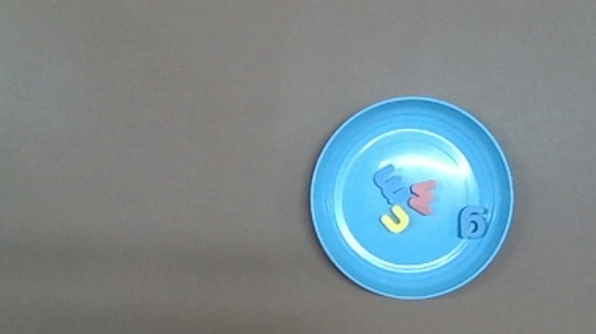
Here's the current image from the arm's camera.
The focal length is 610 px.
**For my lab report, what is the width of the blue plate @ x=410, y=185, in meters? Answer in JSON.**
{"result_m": 0.196}

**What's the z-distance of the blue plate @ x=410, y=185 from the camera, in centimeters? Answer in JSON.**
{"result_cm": 60.8}

